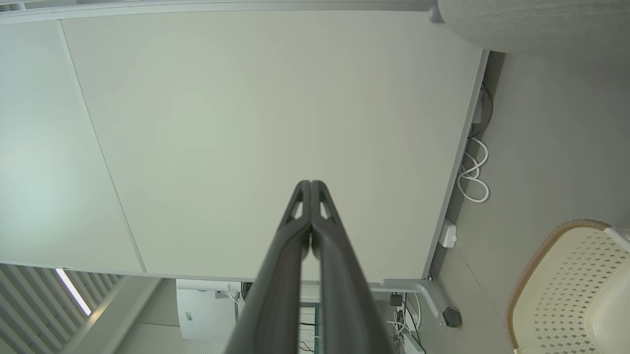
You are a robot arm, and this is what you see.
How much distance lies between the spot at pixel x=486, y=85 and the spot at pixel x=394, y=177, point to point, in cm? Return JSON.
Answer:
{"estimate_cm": 39.3}
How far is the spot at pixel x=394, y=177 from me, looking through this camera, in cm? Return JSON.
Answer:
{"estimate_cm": 79.1}
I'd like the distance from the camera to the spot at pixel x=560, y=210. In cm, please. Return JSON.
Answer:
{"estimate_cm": 48.6}
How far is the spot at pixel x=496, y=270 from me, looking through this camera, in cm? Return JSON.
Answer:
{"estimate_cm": 67.0}
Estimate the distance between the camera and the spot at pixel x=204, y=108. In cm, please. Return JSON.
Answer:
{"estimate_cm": 70.5}
